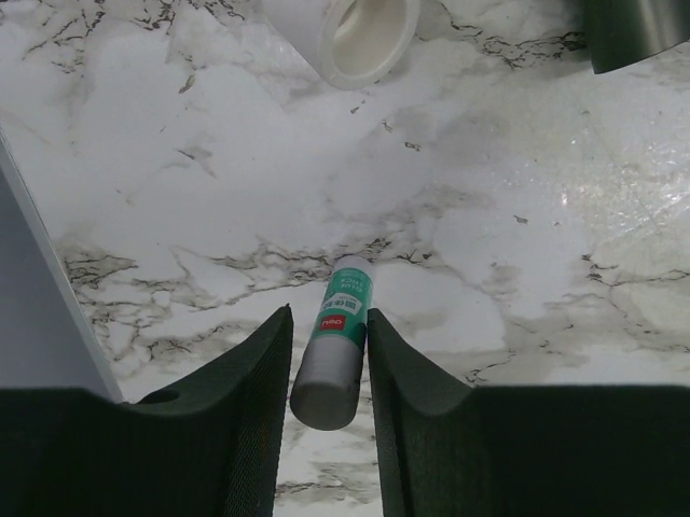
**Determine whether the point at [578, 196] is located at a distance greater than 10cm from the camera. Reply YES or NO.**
YES

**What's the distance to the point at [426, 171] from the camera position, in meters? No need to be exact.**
0.17m

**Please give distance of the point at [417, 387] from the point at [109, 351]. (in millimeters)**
214mm

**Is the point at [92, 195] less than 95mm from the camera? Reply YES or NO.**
NO

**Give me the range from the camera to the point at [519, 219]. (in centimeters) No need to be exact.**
17cm

